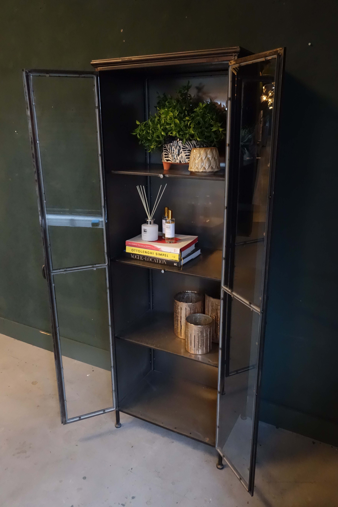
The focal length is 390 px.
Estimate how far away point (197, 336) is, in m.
1.774
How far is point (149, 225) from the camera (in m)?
1.743
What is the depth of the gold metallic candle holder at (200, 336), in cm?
183.4
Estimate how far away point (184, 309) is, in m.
1.893
